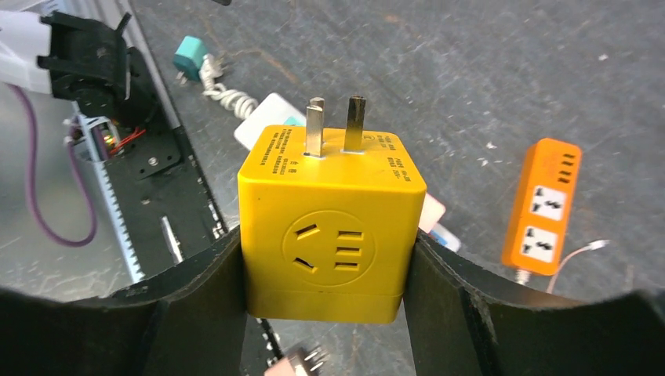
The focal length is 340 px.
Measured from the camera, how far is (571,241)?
1.326ft

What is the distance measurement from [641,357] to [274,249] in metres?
0.09

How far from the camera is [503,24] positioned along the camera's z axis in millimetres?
474

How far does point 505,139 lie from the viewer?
437 mm

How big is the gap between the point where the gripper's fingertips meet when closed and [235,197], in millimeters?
318

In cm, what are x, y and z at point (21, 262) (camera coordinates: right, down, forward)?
(-40.2, 9.6, 43.7)

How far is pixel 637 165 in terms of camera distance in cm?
41.9

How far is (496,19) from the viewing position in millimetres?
477

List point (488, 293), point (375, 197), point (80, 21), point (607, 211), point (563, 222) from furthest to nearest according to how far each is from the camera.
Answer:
point (607, 211) → point (563, 222) → point (80, 21) → point (375, 197) → point (488, 293)

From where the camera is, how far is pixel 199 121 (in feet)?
1.54

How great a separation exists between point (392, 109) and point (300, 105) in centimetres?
12.5

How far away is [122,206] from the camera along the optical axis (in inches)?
17.50

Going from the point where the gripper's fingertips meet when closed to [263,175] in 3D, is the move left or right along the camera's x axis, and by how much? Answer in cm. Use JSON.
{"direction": "left", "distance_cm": 1.9}

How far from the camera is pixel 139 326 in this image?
0.06 meters

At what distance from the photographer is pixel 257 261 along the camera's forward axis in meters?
0.11

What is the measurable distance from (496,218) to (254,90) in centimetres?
36.2

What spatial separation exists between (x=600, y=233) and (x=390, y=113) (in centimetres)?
29.5

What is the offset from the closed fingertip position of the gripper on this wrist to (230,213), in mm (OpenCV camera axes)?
(-128, 15, 289)

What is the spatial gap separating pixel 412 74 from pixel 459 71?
0.06m

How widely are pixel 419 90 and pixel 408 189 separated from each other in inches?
15.45

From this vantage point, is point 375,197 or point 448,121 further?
point 448,121

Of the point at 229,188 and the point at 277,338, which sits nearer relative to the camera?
the point at 277,338

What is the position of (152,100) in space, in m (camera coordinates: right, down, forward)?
(-0.242, -0.120, 0.458)

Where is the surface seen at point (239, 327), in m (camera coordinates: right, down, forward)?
(-0.031, 0.047, 0.115)

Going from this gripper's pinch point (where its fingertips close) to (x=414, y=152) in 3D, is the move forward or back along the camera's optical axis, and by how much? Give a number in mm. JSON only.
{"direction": "forward", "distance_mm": 291}

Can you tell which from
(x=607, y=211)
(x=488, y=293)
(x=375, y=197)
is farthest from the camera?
(x=607, y=211)

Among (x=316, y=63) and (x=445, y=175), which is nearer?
(x=445, y=175)
